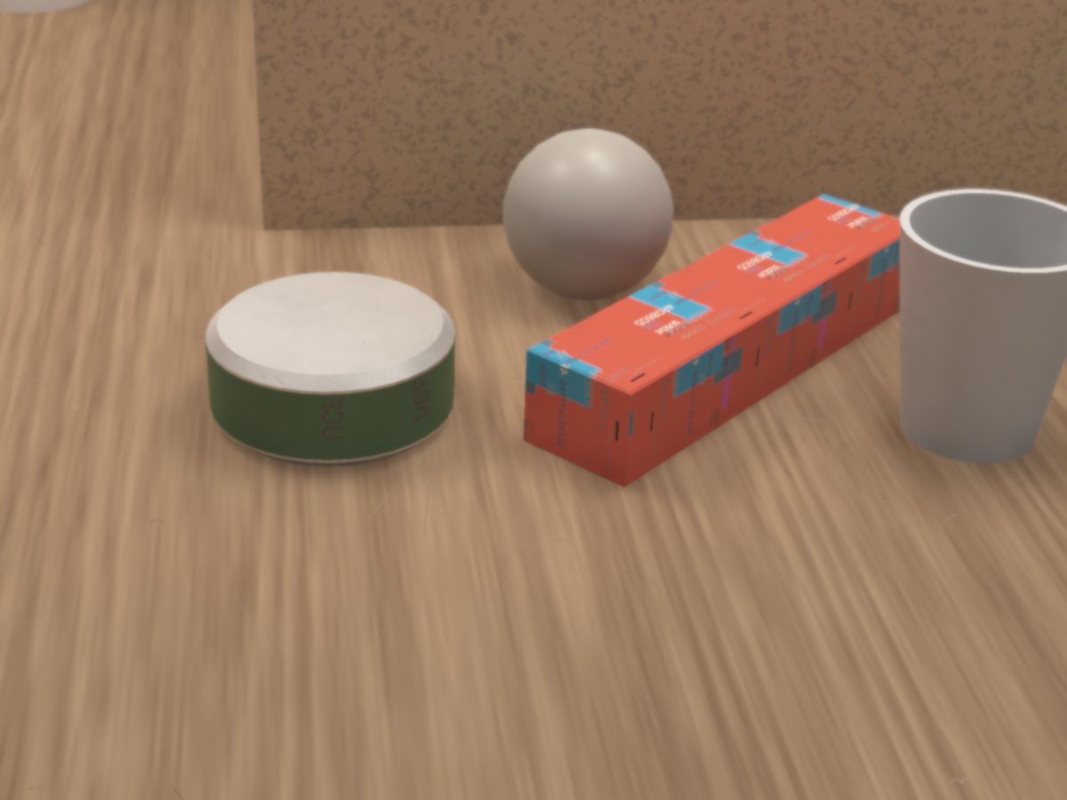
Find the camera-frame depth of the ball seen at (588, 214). 26.2 in.
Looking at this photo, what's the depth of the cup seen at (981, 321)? 22.7 in.
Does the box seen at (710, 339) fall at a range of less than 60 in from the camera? Yes.
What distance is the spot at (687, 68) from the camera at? 29.4 in.
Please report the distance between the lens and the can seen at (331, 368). 22.9 in.
